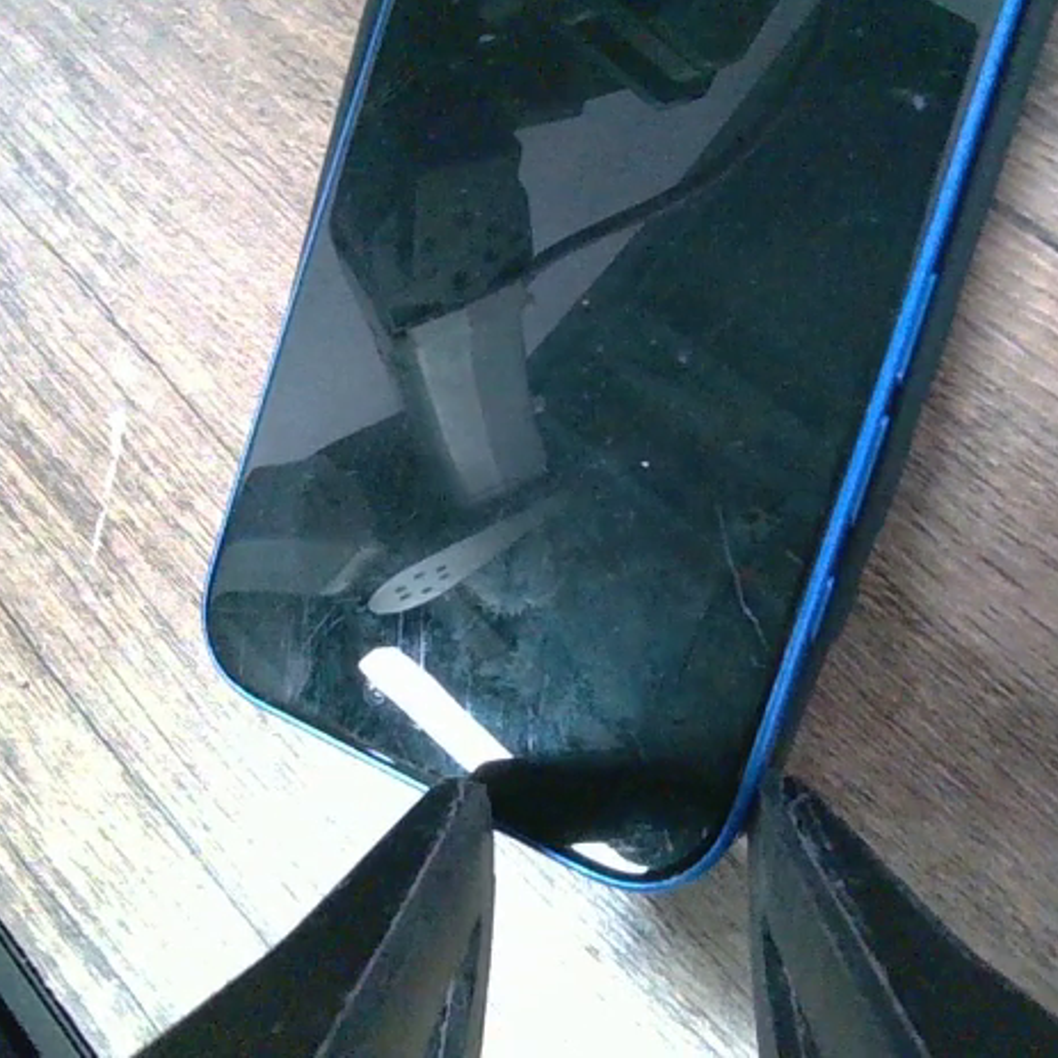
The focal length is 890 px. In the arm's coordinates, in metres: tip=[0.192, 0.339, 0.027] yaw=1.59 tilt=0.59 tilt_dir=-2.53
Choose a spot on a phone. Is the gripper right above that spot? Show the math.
Phone: at (643, 218)
Spot straight below the gripper: (621, 830)
Offset right in the picture ≈ 0.003 m
Offset up in the picture ≈ 0.066 m
Picture right, in the arm's axes = (cos(yaw), sin(yaw)) = (cos(1.59), sin(1.59)) = (-0.019, 1.000)
Picture up, in the arm's axes = (-sin(yaw), cos(yaw)) = (-1.000, -0.019)
Move = offset right × picture right + offset up × picture up = 0.003 × (-0.019, 1.000) + 0.066 × (-1.000, -0.019) = (-0.066, 0.002) m
New position = tip + move = (0.192, 0.339) + (-0.066, 0.002) = (0.126, 0.341) m
Length of the move = √((-0.066)² + 0.002²) = 0.066 m
Lined up (within 0.02 m)? 0.066 ≥ 0.02, so no
